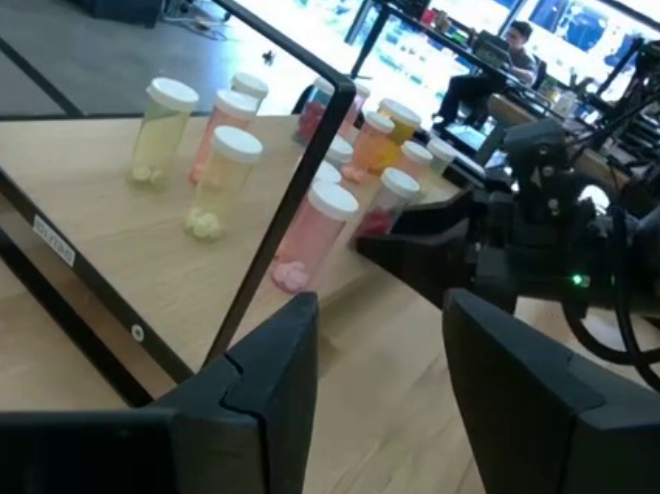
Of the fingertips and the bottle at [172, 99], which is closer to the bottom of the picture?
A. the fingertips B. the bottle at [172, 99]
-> A.
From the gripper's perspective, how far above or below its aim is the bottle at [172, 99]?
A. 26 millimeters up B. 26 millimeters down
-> A.
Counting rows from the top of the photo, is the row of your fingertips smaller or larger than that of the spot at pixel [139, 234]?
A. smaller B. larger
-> B.
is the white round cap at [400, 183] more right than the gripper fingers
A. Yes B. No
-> A.
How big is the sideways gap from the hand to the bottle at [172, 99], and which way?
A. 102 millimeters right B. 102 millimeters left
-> B.
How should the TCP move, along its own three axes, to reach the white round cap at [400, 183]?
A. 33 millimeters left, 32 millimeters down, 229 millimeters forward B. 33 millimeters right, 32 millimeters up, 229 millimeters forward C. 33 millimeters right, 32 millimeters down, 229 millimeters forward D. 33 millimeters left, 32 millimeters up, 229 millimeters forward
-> C.
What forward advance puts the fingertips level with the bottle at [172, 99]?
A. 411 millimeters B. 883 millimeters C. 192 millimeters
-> C.
